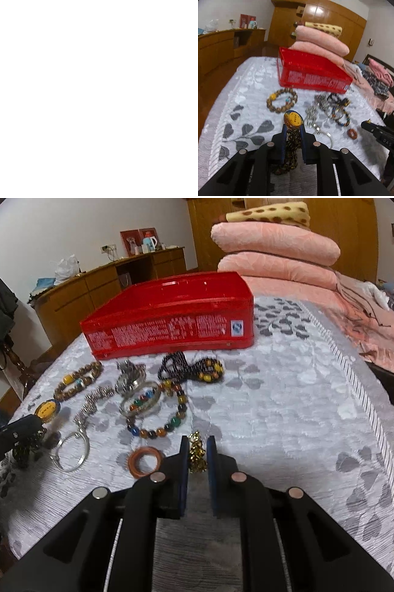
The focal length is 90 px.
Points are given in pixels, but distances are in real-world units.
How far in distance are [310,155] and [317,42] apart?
1.048 metres

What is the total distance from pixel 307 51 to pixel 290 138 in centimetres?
99.6

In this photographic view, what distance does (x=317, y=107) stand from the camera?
217mm

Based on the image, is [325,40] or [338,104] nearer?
[338,104]

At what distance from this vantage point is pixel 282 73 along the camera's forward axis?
0.740 feet

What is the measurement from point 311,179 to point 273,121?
0.384 feet

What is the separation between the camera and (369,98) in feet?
2.906

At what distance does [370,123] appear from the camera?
0.161 metres

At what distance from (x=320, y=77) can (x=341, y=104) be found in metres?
0.100

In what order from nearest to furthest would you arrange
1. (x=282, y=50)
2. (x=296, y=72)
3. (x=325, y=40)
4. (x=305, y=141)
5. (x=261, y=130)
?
(x=305, y=141) < (x=261, y=130) < (x=296, y=72) < (x=282, y=50) < (x=325, y=40)

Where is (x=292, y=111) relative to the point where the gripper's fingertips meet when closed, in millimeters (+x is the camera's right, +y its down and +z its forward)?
(-2, -20, 18)

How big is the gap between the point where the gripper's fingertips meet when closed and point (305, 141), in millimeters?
48

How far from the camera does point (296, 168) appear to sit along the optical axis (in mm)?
102

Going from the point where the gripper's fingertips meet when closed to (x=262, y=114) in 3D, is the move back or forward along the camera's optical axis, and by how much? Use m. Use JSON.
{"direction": "forward", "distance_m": 0.032}

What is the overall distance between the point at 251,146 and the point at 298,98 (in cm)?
15.2

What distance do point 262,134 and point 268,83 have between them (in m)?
0.150

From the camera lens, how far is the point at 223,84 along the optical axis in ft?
2.889

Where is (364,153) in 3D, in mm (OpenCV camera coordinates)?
(157, 123, 138)

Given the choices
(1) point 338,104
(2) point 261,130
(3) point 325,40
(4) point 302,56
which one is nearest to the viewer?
(2) point 261,130

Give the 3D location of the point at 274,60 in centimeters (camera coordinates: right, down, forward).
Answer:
(-9.6, -17.7, 40.1)

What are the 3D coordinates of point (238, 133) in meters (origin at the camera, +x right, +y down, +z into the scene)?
(-0.090, 0.055, 0.117)

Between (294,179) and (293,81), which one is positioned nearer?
(294,179)

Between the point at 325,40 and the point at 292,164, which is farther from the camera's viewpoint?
the point at 325,40

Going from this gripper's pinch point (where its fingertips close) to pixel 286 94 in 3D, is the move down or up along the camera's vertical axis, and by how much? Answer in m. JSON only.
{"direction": "up", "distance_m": 0.050}

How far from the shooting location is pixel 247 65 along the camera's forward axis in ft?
0.984

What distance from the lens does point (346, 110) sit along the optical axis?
0.245 meters

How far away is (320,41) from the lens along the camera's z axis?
0.837 meters
